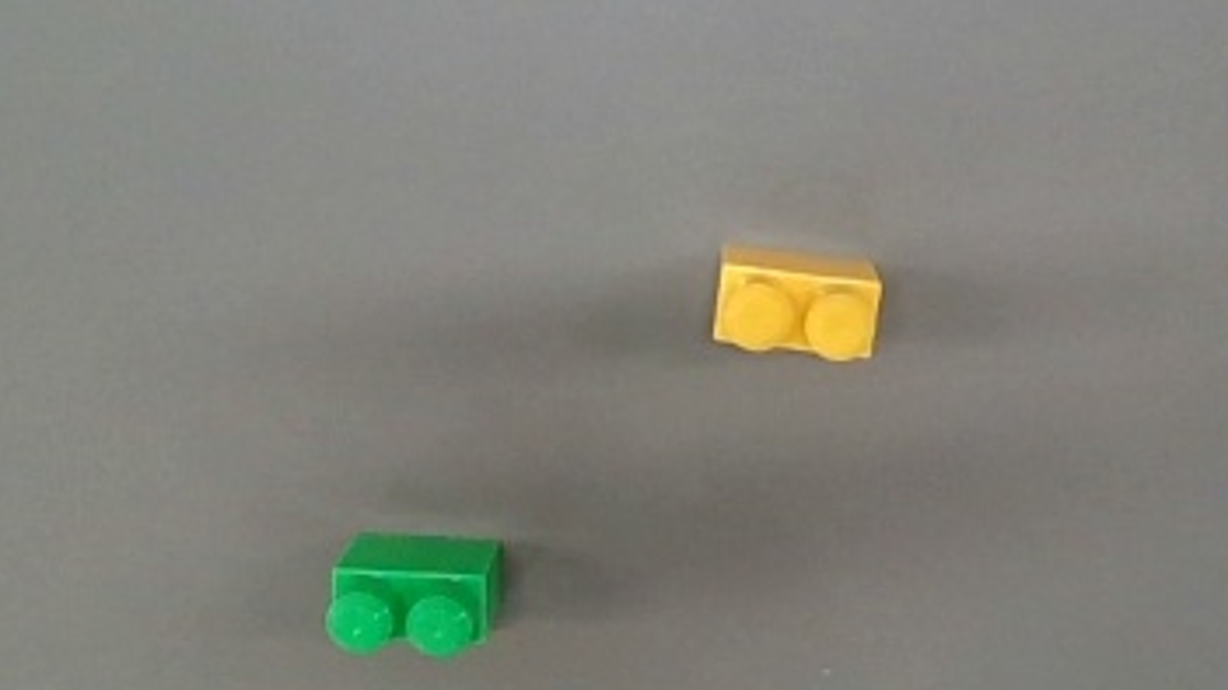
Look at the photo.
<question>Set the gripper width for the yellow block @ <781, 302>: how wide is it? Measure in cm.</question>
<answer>3.5 cm, roughly.</answer>
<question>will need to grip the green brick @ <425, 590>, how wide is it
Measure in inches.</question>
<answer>Somewhere near 2.6 in.</answer>
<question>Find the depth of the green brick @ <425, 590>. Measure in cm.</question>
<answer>54.8 cm, roughly.</answer>
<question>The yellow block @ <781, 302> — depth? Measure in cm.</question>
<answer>I'd estimate 51.2 cm.</answer>
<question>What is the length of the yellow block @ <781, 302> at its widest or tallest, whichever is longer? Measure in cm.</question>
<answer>That's around 5.9 cm.</answer>
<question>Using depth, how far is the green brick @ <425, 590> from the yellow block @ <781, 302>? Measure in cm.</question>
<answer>~18.8 cm</answer>
